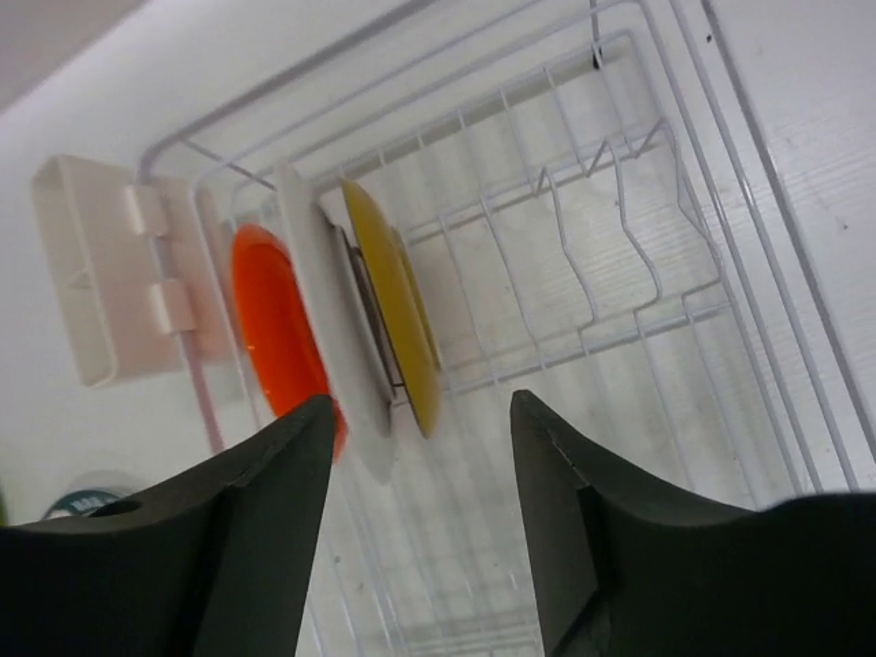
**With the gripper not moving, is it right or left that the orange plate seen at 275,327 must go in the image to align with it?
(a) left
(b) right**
(b) right

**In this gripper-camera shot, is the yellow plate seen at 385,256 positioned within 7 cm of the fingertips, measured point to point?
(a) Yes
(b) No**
(b) No

